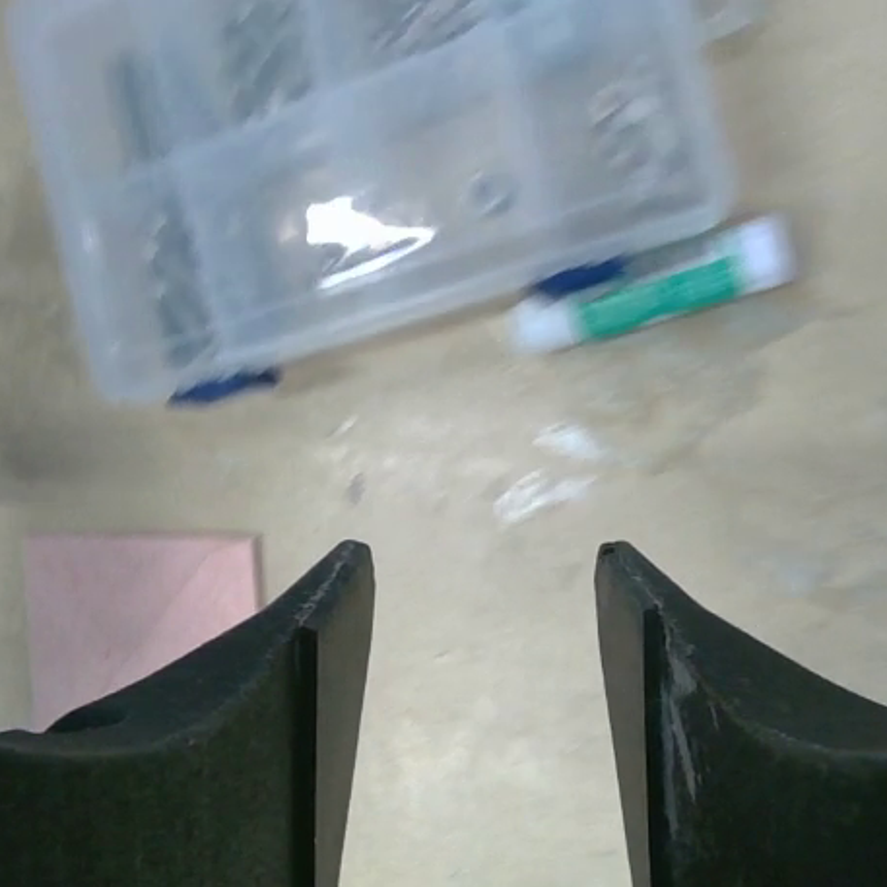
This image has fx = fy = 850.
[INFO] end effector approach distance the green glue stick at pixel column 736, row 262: 11.6cm
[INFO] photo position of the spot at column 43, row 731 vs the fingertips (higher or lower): lower
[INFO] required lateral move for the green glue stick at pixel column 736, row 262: right
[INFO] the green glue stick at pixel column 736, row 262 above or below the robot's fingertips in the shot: above
